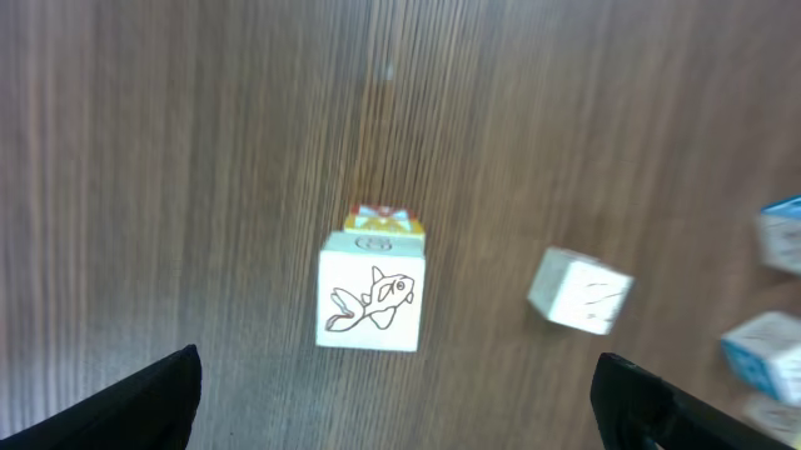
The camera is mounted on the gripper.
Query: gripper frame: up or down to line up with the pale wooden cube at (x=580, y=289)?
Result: It's down in the gripper's frame.
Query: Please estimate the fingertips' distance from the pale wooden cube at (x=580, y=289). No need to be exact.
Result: 126 millimeters from the fingertips.
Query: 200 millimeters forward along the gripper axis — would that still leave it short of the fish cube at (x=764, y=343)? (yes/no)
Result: no
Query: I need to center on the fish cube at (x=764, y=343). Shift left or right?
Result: Right.
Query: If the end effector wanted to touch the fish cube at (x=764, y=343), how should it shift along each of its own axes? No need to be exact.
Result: Go 191 millimeters right, 72 millimeters down and 94 millimeters forward.
